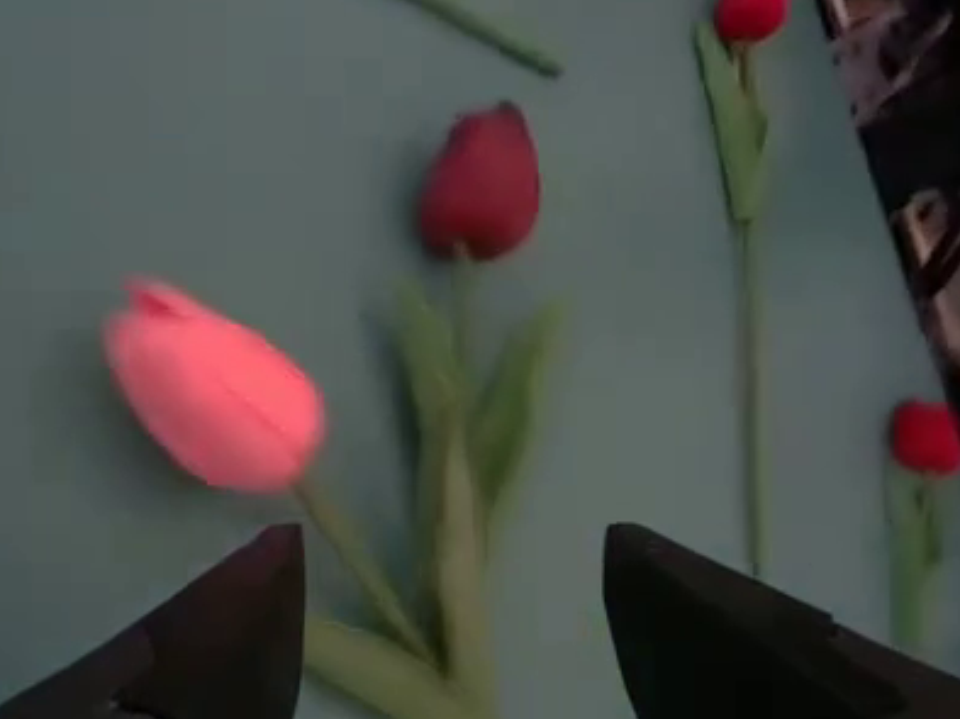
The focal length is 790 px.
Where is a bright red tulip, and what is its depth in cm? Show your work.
Position in the image: (483, 184)
Opposite edges: (480, 113), (480, 259)
Size in the image = 259 - 113 = 146 px
Physical size: about 4.0 cm
Distance from the camera = focal length * physical size / size in the image = 790 * 4.0 / 146 = 21.6 cm
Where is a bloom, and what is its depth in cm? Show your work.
Position in the image: (222, 396)
Opposite edges: (106, 337), (314, 454)
Size in the image = sqrt((314 - 106)^2 + (454 - 337)^2) = 239 px
Physical size: about 4.6 cm
Distance from the camera = focal length * physical size / size in the image = 790 * 4.6 / 239 = 15.2 cm
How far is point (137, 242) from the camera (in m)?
0.18
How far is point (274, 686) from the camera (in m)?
0.09
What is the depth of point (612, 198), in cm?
31.2
